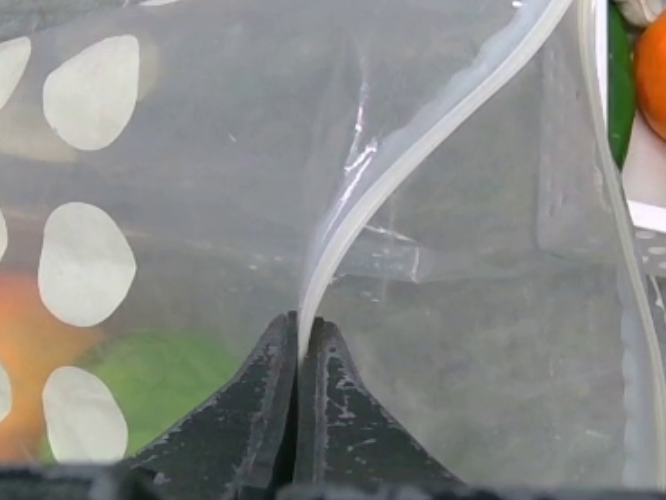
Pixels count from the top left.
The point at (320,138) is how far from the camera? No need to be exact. 16 centimeters or so.
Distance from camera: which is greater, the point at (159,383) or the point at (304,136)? The point at (159,383) is more distant.
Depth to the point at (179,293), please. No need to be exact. It's 18 centimeters away.
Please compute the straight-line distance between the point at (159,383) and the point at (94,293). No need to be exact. approx 3 centimeters
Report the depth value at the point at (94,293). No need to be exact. 19 centimeters.
